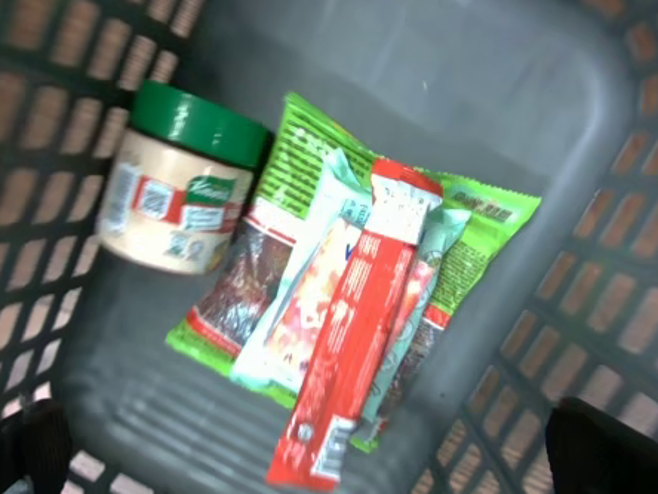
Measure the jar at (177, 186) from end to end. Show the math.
True size ≈ 7.9 cm
Edges: (151, 265), (207, 101)
Size in the image = sqrt((207 - 151)^2 + (265 - 101)^2) = 173 px
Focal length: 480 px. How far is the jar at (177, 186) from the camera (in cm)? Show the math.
Distance from the camera = focal length * true size / size in the image = 480 * 7.9 / 173 = 21.9 cm
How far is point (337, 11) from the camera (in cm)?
25.9
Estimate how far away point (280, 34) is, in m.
0.27
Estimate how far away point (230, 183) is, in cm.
23.1
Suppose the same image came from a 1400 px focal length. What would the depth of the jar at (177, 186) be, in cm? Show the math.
Distance from the camera = focal length * true size / size in the image = 1400 * 7.9 / 173 = 63.9 cm
